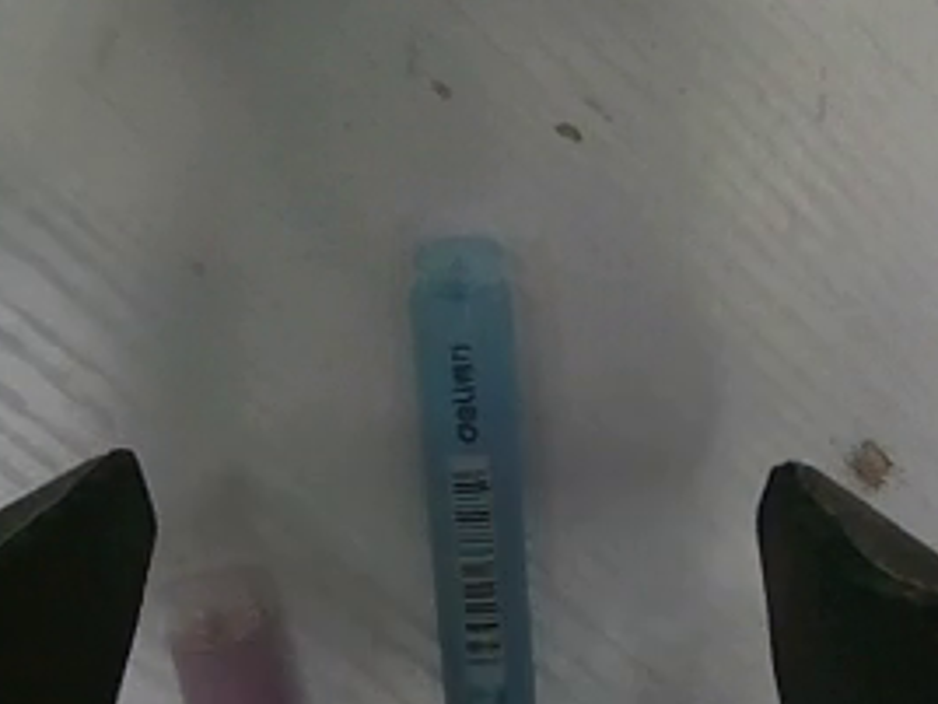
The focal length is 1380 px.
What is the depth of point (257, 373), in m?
0.160
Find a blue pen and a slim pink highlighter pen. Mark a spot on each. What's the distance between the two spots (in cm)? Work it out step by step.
Blue pen: at (463, 316), depth ≈ 15.6 cm
Slim pink highlighter pen: at (232, 660), depth ≈ 16.7 cm
Offset across the image ≈ 5.0 cm
Depth offset = 16.7 - 15.6 = 1.1 cm
Straight-line distance = sqrt(offset across the image^2 + depth offset^2) = sqrt(5.0^2 + 1.1^2) = 5.1 cm
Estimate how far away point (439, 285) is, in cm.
15.6
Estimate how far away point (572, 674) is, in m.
0.173
